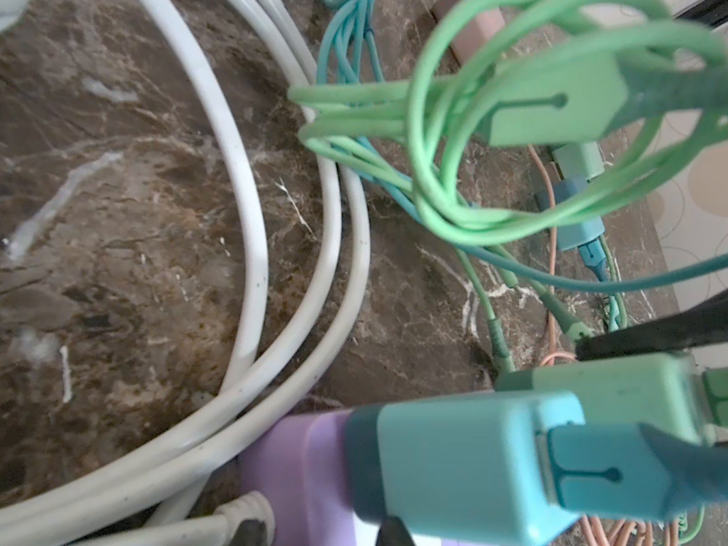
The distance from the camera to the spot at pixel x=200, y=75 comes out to 0.123 m.
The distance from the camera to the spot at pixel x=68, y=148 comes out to 0.108 m.
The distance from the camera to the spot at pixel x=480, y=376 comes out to 0.224 m.
